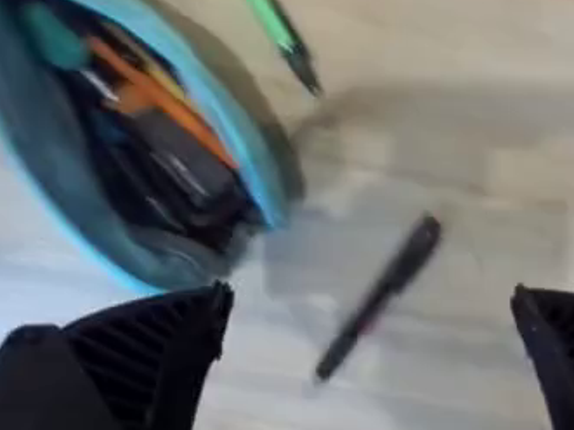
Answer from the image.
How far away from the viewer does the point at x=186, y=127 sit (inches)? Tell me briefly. The camera sees the point at x=186, y=127 at a depth of 14.9 inches.
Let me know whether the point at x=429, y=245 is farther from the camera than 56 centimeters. nope
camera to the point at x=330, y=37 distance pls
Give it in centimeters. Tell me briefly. In this image, the depth of the point at x=330, y=37 is roughly 39.2 centimeters.
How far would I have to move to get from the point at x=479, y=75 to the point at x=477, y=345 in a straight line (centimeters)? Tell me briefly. Measured point to point, the point at x=479, y=75 and the point at x=477, y=345 are 17.8 centimeters apart.
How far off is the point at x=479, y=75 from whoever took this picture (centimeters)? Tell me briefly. The estimated depth of the point at x=479, y=75 from the camera is 38.9 centimeters.
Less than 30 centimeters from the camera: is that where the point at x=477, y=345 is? nope
